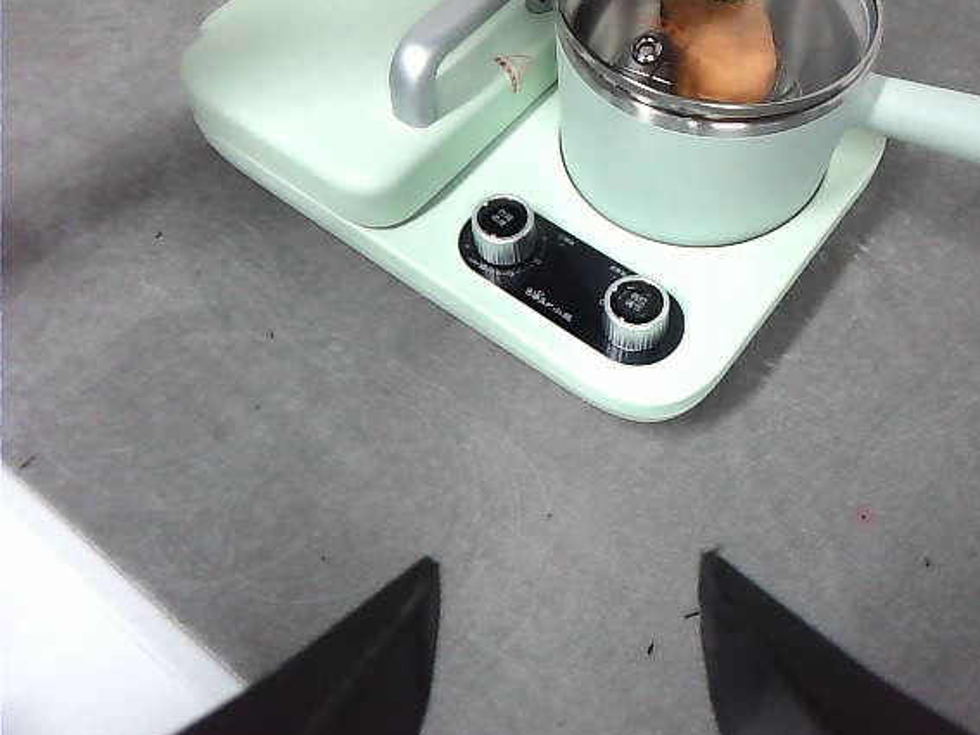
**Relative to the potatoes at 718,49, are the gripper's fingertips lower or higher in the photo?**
lower

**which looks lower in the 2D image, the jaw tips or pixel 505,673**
pixel 505,673

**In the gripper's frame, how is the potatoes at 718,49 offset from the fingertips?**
7.1 centimeters right, then 9.1 centimeters up, then 29.9 centimeters forward

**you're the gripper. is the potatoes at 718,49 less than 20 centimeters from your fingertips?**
no

